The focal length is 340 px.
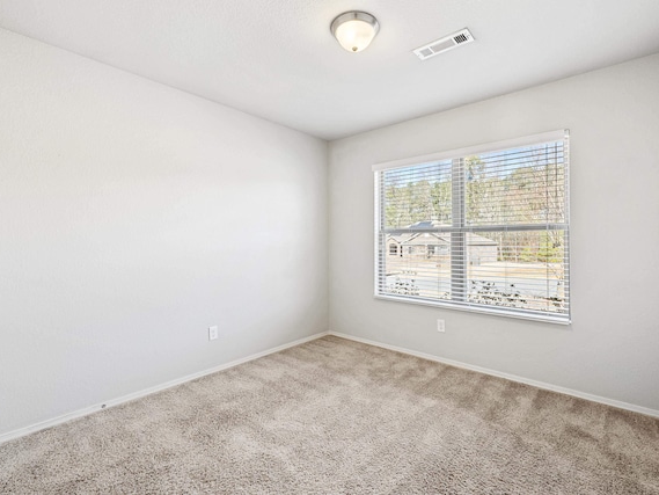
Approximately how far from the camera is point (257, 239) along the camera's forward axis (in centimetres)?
353

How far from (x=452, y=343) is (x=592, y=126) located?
2.15 meters

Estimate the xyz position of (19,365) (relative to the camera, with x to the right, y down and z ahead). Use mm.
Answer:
(-1952, 743, 2149)

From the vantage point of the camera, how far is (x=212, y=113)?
123 inches

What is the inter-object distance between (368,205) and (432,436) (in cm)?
250

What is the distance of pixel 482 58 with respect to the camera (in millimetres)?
2353

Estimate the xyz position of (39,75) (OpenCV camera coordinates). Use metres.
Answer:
(-1.88, -1.11, 2.21)

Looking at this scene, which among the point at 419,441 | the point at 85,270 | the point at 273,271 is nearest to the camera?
the point at 419,441

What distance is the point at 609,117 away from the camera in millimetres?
2447

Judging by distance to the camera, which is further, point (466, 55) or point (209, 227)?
point (209, 227)

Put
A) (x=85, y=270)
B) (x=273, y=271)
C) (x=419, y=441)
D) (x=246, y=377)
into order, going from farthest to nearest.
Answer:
(x=273, y=271) > (x=246, y=377) > (x=85, y=270) > (x=419, y=441)

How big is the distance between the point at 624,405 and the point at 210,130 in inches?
156

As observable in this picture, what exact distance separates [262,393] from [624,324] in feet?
9.02

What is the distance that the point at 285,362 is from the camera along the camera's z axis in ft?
11.1

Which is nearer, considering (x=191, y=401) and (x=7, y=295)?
(x=7, y=295)

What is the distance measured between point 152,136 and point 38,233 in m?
1.06

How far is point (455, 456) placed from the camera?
6.20 feet

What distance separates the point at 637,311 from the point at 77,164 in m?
4.07

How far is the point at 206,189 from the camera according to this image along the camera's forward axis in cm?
310

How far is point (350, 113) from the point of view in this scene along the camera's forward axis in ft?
11.0

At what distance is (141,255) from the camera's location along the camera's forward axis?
2.69 meters

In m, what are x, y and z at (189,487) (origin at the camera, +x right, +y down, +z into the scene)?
(-0.69, 1.18, 1.67)
